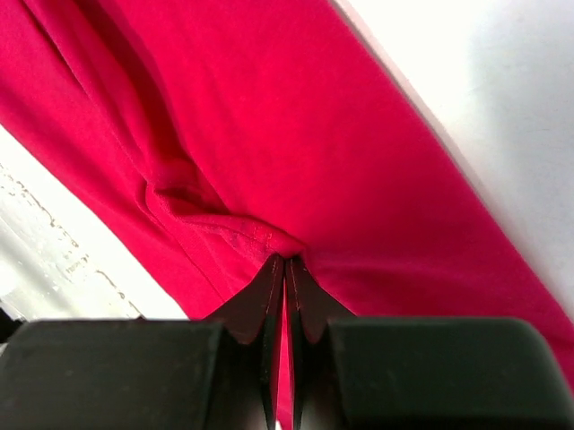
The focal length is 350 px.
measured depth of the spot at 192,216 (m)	0.169
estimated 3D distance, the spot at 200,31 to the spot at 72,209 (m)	0.214
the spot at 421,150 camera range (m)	0.114
